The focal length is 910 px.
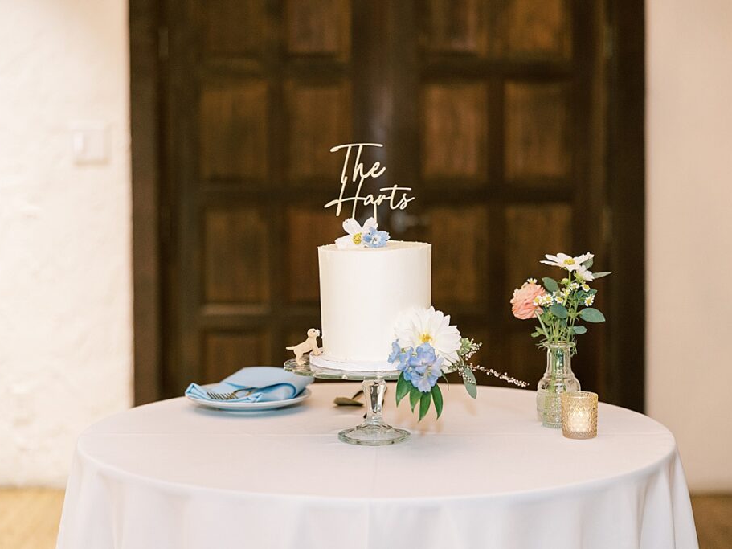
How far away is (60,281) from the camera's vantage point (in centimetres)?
339

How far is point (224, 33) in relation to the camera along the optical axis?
11.2 ft

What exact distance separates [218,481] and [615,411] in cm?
87

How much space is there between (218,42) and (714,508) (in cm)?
248

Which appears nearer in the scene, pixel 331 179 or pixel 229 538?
pixel 229 538

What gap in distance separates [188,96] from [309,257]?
0.76 metres

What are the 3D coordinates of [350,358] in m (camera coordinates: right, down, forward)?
(-0.03, 0.14, 1.54)

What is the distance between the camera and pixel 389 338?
5.00 ft

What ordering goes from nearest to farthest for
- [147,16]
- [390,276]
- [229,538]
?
[229,538], [390,276], [147,16]

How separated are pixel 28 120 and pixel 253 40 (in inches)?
34.8

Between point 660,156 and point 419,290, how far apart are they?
2.07m

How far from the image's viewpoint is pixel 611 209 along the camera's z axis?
336cm

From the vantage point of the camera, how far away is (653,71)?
3298 millimetres

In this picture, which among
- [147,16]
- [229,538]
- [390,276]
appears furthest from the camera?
[147,16]

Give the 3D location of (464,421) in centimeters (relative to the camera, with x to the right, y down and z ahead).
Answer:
(19, 28, 174)

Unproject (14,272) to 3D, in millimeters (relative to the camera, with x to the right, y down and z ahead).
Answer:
(-1312, -6, 3390)

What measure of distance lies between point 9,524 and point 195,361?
850mm

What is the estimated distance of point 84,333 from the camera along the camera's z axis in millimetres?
3400

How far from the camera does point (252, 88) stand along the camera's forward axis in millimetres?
3424

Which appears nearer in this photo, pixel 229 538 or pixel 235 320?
pixel 229 538

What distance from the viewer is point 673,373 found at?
334 cm

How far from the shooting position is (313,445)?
1.54 meters

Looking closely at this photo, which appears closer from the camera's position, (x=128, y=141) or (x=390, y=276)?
(x=390, y=276)
